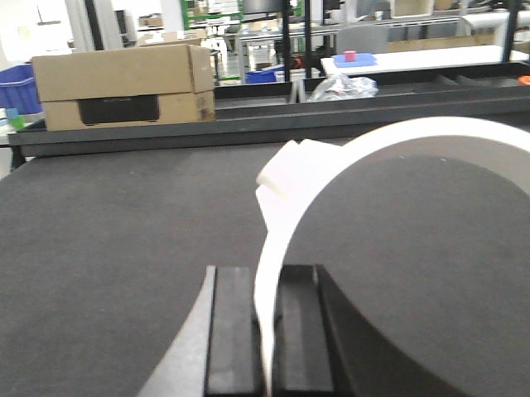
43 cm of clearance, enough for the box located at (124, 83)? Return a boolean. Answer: True
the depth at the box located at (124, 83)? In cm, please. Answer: Around 112.6 cm.
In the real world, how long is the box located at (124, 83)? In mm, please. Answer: Around 484 mm.
